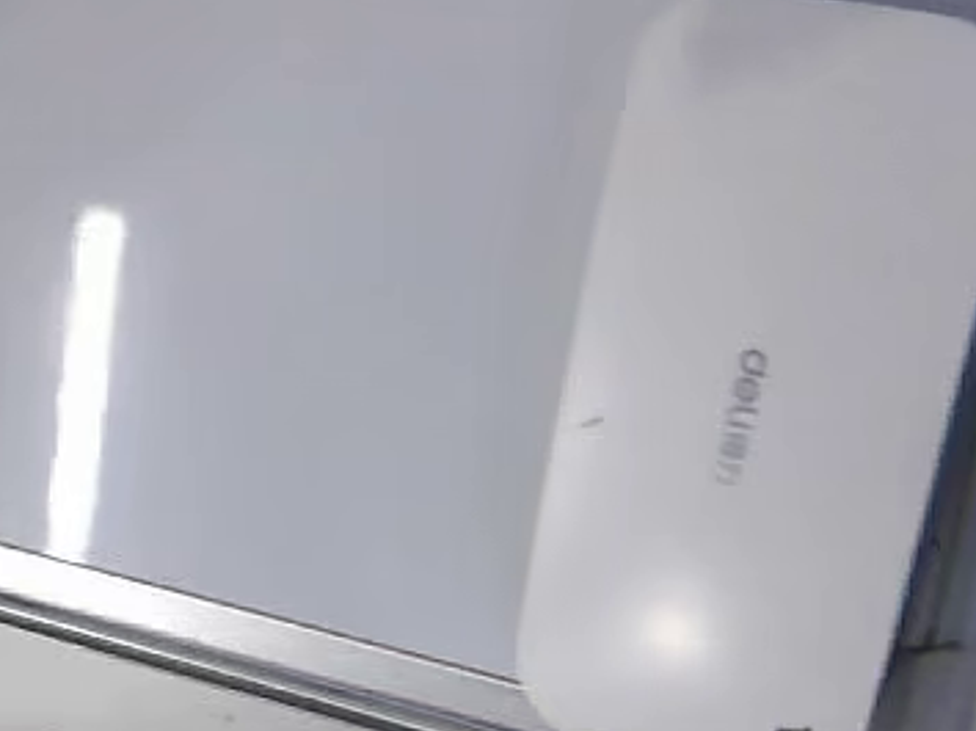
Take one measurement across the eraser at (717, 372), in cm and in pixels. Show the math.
True size: about 6.2 cm
Opposite edges: (575, 337), (947, 430)
Apparent size = sqrt((947 - 575)^2 + (430 - 337)^2) = 383 px
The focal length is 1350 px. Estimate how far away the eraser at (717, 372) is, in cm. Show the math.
Depth = focal length * true size / apparent size = 1350 * 6.2 / 383 = 21.9 cm
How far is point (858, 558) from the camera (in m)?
0.22
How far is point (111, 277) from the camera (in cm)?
29.5
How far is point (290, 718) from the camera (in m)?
0.31
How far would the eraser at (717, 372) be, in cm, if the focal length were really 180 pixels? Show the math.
Depth = focal length * true size / apparent size = 180 * 6.2 / 383 = 2.9 cm
